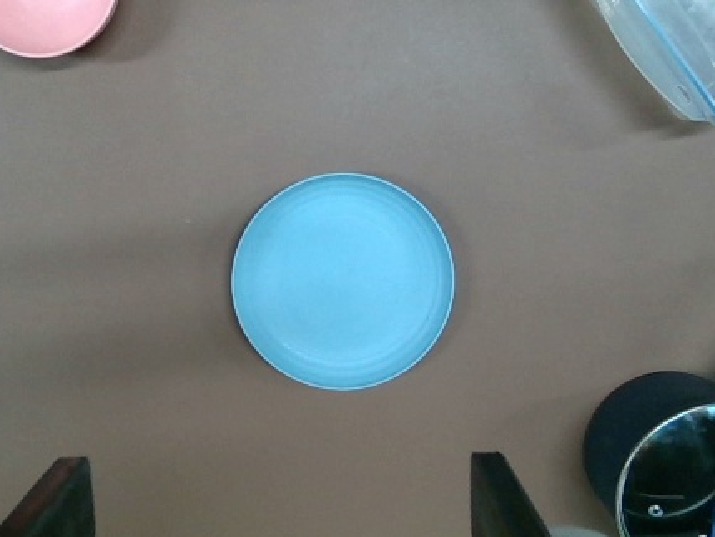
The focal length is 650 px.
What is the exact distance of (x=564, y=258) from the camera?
60.6 cm

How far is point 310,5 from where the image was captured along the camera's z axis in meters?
0.55

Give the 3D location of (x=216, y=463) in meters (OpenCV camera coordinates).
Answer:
(-0.136, 0.187, 0.624)

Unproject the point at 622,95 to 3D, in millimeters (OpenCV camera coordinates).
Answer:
(238, -156, 579)

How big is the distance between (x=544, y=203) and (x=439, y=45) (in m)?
0.17

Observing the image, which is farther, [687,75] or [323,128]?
[323,128]

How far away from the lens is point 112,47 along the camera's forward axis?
1.795 ft

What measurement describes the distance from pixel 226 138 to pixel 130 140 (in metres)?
0.09

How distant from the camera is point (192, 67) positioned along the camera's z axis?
555 mm

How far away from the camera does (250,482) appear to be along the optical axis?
63.0cm

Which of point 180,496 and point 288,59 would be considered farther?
point 180,496

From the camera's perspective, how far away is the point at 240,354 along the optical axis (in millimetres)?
607

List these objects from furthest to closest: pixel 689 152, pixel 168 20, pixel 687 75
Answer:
pixel 689 152 → pixel 168 20 → pixel 687 75

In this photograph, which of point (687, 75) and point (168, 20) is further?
point (168, 20)

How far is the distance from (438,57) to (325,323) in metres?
0.26

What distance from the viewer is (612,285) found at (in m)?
0.61

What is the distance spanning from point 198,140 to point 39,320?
0.23 m

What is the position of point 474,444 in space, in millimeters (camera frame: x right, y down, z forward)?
(112, 169, 636)

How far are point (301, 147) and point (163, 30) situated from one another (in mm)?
159

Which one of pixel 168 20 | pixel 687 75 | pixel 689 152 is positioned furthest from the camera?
pixel 689 152

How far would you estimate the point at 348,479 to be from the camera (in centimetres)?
63.5

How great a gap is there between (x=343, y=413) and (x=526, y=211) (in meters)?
0.26

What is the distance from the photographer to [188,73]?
556mm
